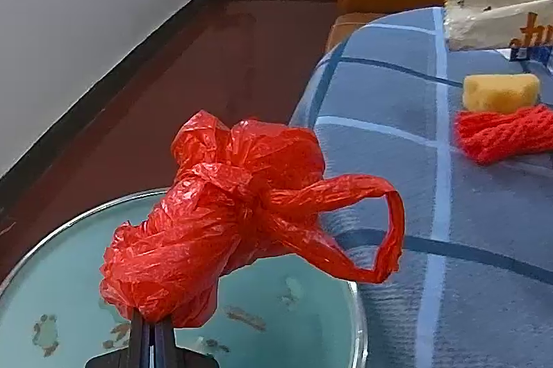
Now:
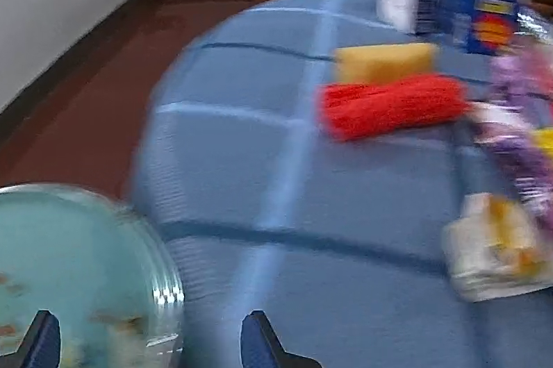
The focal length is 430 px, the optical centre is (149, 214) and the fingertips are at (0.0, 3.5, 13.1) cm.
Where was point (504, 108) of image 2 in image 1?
out of view
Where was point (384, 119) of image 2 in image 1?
[508, 146]
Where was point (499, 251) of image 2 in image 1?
out of view
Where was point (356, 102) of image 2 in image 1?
[487, 130]
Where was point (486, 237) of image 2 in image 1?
out of view
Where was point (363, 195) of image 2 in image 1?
[499, 214]
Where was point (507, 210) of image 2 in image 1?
out of view
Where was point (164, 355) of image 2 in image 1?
[355, 350]
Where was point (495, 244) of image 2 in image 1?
out of view
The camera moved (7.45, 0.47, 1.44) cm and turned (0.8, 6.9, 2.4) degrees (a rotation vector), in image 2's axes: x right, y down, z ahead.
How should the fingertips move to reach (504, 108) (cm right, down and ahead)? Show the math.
Match in image 1: out of view, so can't triangulate
Estimated depth ≈ 20.2 cm
Right of the camera ≈ 23.3 cm
Down from the camera ≈ -7.0 cm
From the fingertips = (right, down, depth) - fingertips = (23.3, -7.0, 20.2) - (0.0, 3.5, 13.1) = (23.3, -10.5, 7.1) cm
If I closed now, would that point be between the fingertips? no
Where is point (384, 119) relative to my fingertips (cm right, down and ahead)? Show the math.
Match in image 1: (508, 146)
Lens distortion: too large to triangulate
Estimated depth ≈ 23.1 cm
Right of the camera ≈ 14.5 cm
Down from the camera ≈ -5.9 cm
From the fingertips = (right, down, depth) - fingertips = (14.5, -5.9, 23.1) - (0.0, 3.5, 13.1) = (14.5, -9.4, 10.0) cm
If I closed now, would that point be between the fingertips? no
